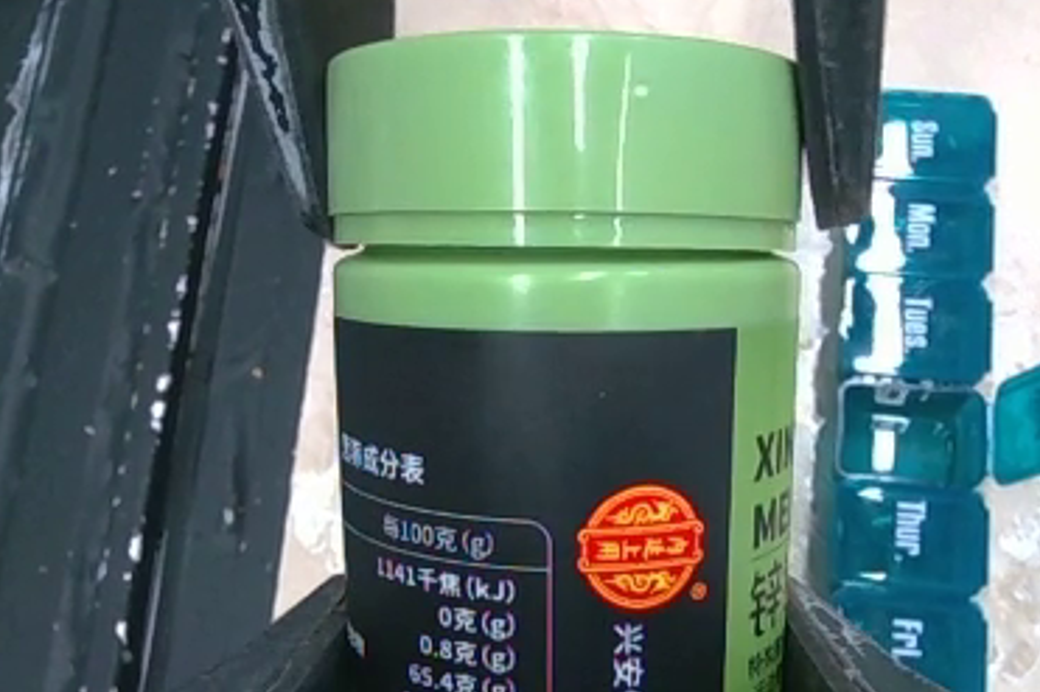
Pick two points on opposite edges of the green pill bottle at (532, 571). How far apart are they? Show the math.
Real size ~ 4.5 cm
Endpoints: (349, 577), (787, 565)
Apparent size = sqrt((787 - 349)**2 + (577 - 565)**2) = 438 px
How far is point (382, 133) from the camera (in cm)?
9.9
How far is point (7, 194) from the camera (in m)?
0.34
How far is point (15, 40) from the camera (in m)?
0.35
